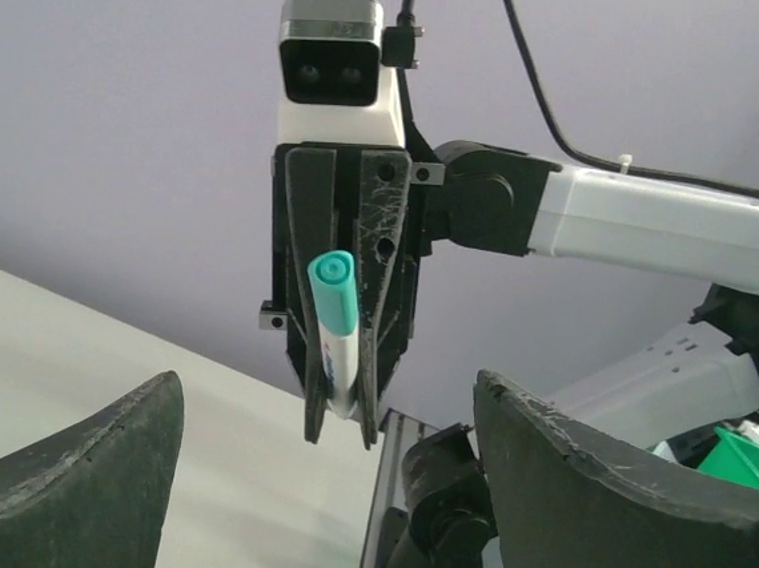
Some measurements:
1. How wide is the teal pen cap, so I know how far to open the claw in cm?
1.2 cm
